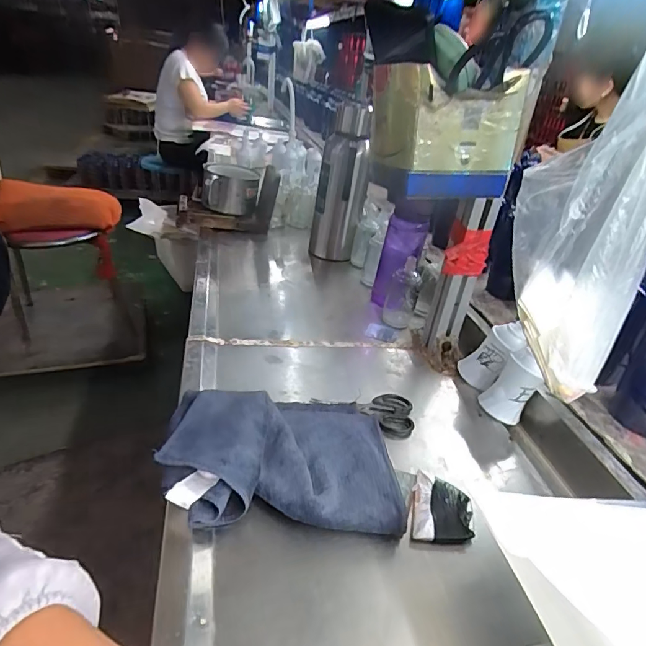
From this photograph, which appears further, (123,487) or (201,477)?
(123,487)

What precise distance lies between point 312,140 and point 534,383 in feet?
8.07

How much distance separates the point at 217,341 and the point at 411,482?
1.128 feet

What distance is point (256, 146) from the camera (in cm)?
165.4

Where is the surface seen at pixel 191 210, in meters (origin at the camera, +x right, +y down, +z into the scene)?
(-0.309, -0.265, 1.041)

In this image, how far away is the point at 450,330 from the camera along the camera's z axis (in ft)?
2.29

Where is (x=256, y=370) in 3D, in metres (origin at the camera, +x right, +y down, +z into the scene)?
(-0.094, 0.068, 0.631)

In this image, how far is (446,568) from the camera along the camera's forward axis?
0.41 m

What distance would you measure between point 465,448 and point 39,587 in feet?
1.51

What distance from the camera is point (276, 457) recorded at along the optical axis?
0.45 meters

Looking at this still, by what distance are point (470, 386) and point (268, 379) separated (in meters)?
0.30

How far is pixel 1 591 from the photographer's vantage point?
9.73 inches

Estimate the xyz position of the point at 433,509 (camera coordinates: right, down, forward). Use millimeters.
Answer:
(113, 190, 452)

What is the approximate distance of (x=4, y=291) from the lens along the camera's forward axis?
4.240 feet

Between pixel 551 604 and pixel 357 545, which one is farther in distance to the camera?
pixel 357 545

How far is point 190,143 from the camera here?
93.35 inches

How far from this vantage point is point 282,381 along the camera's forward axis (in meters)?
0.61

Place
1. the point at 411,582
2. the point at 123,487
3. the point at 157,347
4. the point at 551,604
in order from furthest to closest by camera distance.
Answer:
the point at 157,347
the point at 123,487
the point at 411,582
the point at 551,604

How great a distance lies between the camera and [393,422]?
568mm

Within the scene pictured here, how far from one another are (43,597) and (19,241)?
1387 mm

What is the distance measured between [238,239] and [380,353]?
1.644 ft

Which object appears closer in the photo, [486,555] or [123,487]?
[486,555]

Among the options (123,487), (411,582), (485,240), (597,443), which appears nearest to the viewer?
(411,582)
